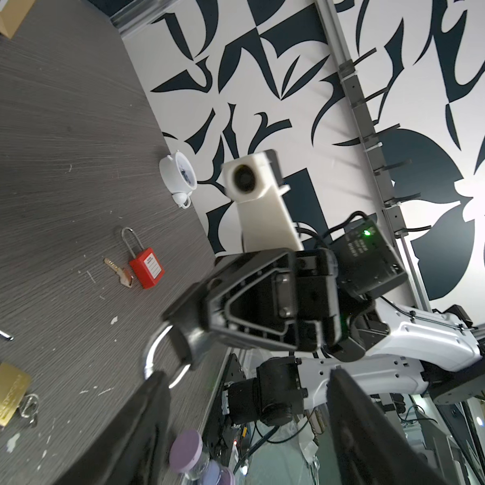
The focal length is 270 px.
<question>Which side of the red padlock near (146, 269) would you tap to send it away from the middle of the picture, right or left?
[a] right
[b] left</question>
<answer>a</answer>
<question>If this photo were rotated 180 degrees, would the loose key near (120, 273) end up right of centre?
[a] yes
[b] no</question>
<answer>a</answer>
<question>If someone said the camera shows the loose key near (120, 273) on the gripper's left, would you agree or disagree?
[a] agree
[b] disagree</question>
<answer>a</answer>
